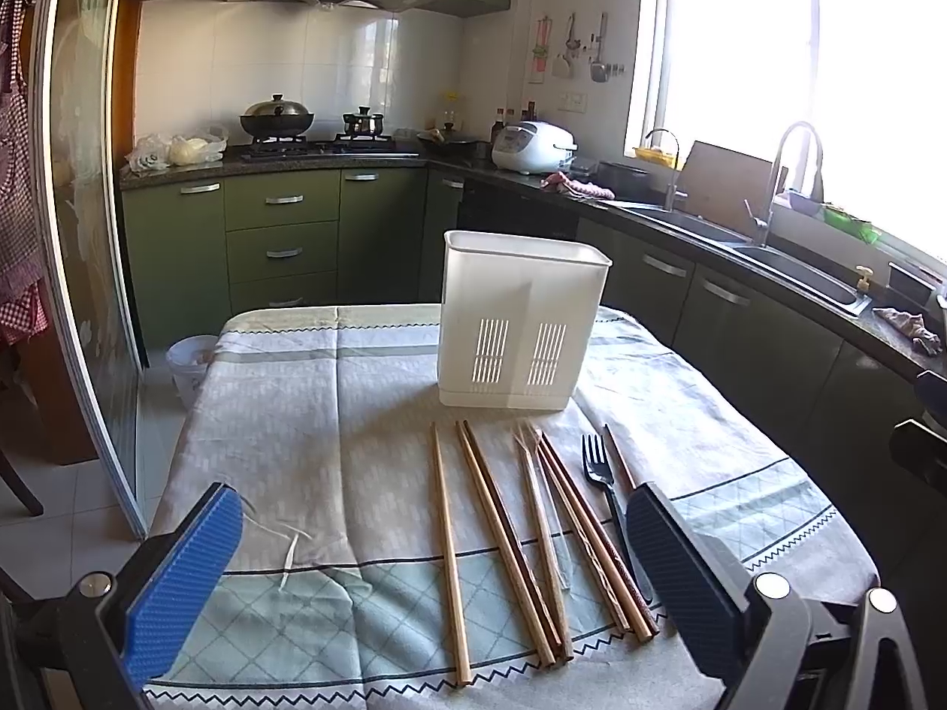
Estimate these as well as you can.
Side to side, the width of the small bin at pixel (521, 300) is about 13.8 cm.
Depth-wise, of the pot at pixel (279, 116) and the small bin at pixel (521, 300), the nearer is the small bin.
